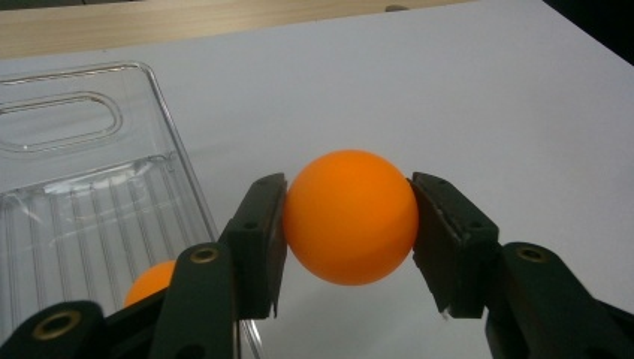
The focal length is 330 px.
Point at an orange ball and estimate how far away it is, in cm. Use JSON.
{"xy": [350, 210], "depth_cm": 7.0}
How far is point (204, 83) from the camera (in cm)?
26.0
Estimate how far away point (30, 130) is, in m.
0.205
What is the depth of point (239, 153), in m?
0.231
